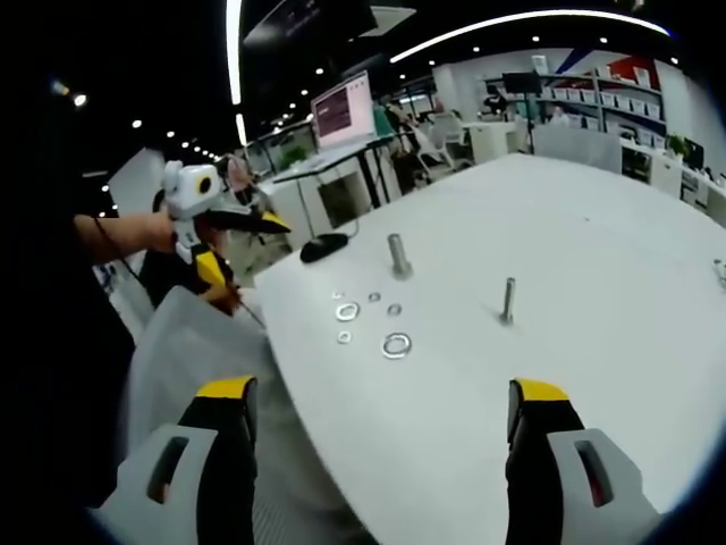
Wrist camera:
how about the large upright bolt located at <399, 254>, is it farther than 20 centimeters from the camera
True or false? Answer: True
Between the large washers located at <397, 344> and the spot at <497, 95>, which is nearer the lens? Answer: large washers located at <397, 344>
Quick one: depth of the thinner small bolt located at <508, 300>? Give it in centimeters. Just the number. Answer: 22.8
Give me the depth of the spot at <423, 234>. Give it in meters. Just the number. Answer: 0.462
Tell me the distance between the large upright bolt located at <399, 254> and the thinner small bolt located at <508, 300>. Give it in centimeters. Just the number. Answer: 16.9
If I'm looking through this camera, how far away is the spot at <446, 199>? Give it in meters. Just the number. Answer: 0.581
